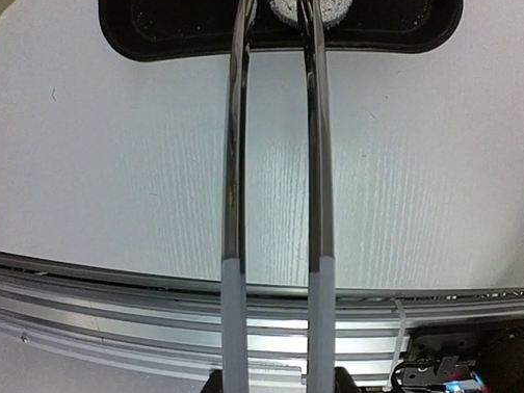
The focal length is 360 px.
Is the black tray at 166,4 over to the left of my hand?
[A] Yes
[B] No
-> [A] Yes
In the camera frame, which vertical direction should the end effector take to move toward the black tray at 166,4: up or down?
[A] down
[B] up
-> [B] up
